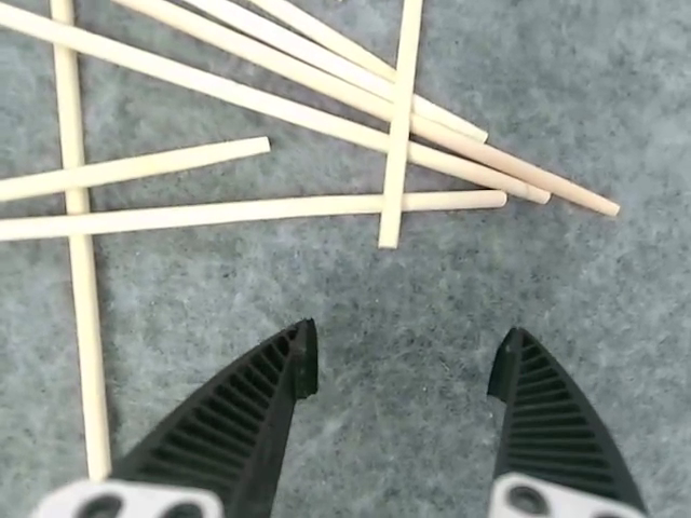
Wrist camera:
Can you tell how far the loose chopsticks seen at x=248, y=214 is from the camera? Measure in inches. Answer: 5.6 inches
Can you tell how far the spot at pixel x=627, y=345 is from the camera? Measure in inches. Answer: 6.3 inches
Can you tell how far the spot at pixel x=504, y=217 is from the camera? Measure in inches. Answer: 6.1 inches
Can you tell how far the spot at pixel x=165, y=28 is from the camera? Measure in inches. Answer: 5.7 inches
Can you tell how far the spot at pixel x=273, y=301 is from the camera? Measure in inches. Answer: 5.7 inches
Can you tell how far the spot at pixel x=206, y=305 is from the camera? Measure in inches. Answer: 5.6 inches
